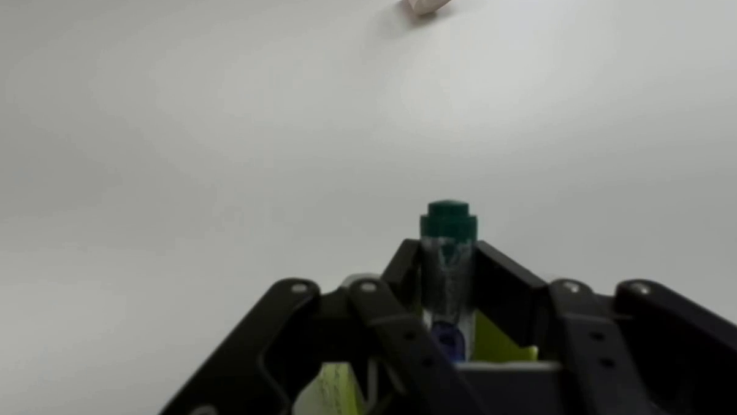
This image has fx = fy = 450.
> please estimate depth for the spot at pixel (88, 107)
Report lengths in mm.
261 mm
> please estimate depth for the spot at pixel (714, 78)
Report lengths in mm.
409 mm
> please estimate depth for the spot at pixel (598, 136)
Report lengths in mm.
358 mm
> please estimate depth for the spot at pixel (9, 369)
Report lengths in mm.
221 mm
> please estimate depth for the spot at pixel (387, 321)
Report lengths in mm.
105 mm
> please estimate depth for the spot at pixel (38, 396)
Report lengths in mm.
221 mm
